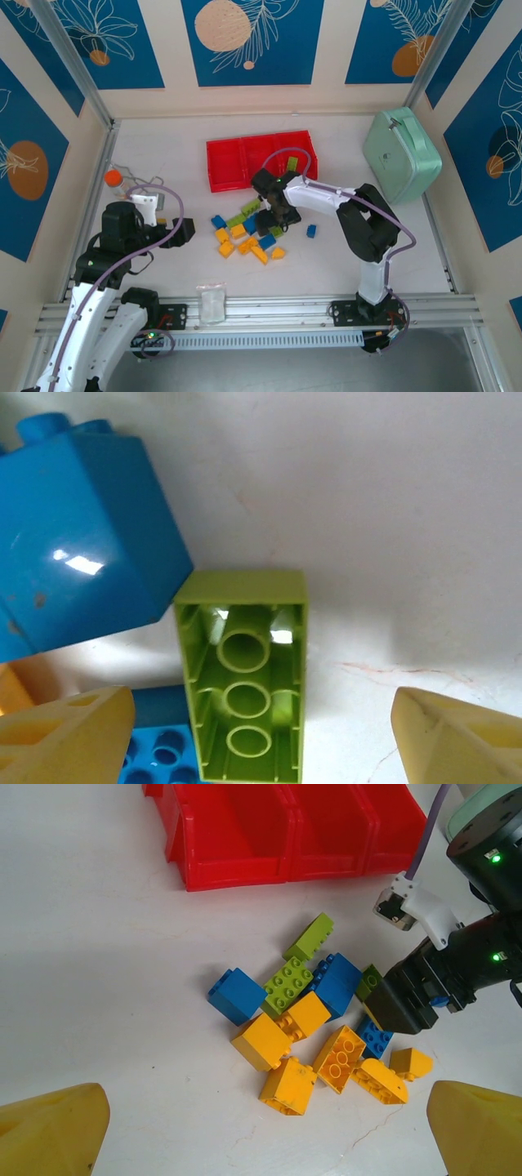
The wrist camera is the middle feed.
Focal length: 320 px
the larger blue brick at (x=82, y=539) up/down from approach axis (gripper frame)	Up 5.4 centimeters.
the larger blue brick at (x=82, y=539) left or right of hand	Left.
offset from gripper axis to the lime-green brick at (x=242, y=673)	Left 0.6 centimeters, up 1.3 centimeters.
